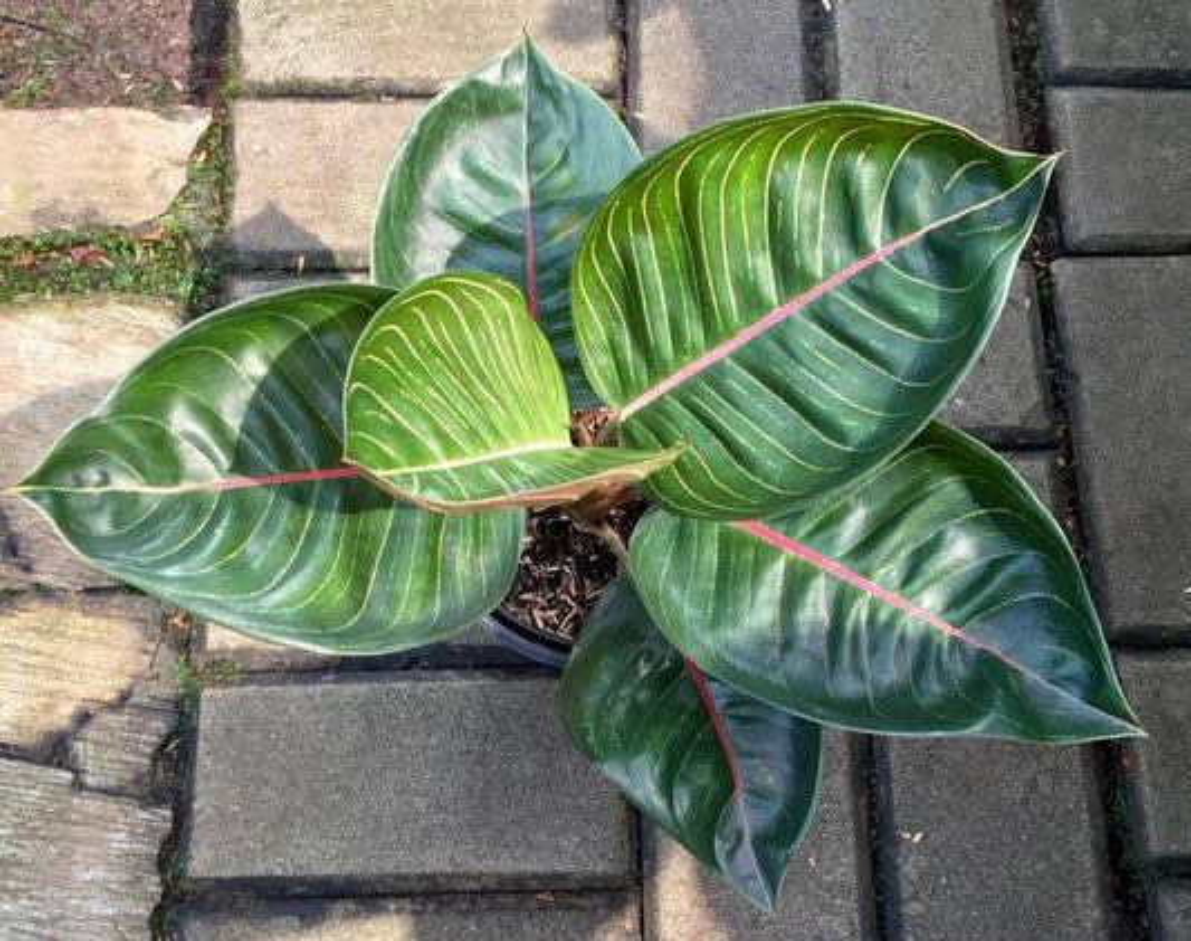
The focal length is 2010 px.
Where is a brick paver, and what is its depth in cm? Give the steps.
Location: (401, 790)
Opposite edges: (195, 772), (624, 808)
Size in pixels = √((624 - 195)² + (808 - 772)²) = 431 px
Real size ≈ 21.2 cm
Depth = focal length · real size / size in pixels = 2010 · 21.2 / 431 = 98.9 cm
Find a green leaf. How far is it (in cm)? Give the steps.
Location: (894, 604)
Opposite edges: (635, 568), (1100, 635)
Size in pixels = √((1100 - 635)² + (635 - 568)²) = 470 px
Real size ≈ 17.6 cm
Depth = focal length · real size / size in pixels = 2010 · 17.6 / 470 = 75.3 cm
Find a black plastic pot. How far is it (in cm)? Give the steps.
Location: (528, 640)
Opposite edges: (486, 618), (566, 660)
Size in pixels = √((566 - 486)² + (660 - 618)²) = 90 px
Real size ≈ 4.2 cm
Depth = focal length · real size / size in pixels = 2010 · 4.2 / 90 = 93.8 cm
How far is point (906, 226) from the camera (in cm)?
70.5
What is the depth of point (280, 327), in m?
0.73
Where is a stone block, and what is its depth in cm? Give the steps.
Location: (418, 922)
Opposite edges: (177, 922), (637, 917)
Size in pixels = √((637 - 177)² + (922 - 917)²) = 460 px
Real size ≈ 22.4 cm
Depth = focal length · real size / size in pixels = 2010 · 22.4 / 460 = 97.9 cm
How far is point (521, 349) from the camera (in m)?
0.72
